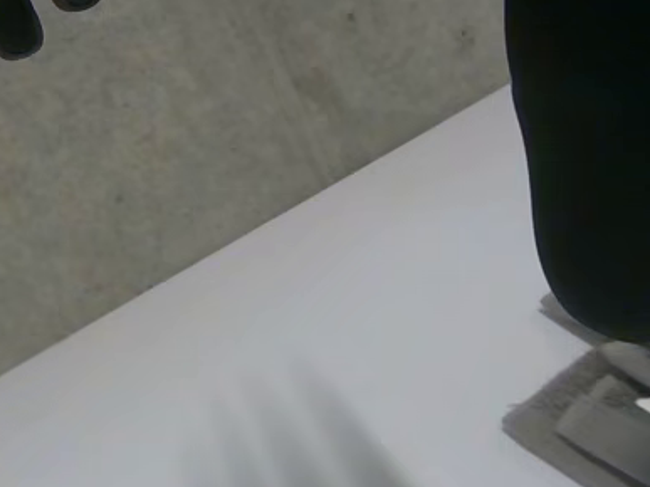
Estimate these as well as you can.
Tell me which of pixel [538, 455] and pixel [361, 14] is more distant from the lens.
pixel [361, 14]

How far is pixel [410, 106] from where the picture was taken?
74.3 cm

Which of pixel [442, 382] and pixel [239, 108] is at the front, depth-wise?
pixel [442, 382]

